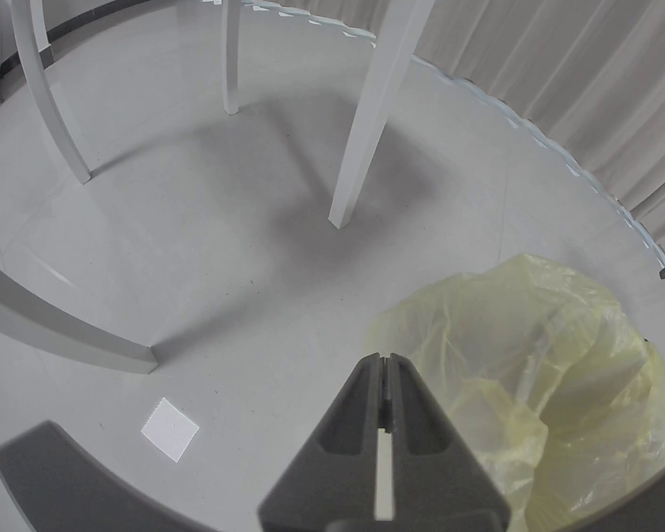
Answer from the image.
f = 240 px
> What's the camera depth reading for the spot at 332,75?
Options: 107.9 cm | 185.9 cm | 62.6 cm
62.6 cm
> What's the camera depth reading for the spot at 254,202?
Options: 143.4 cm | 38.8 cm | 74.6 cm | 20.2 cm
38.8 cm
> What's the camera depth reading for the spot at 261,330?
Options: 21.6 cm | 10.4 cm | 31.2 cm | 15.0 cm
31.2 cm
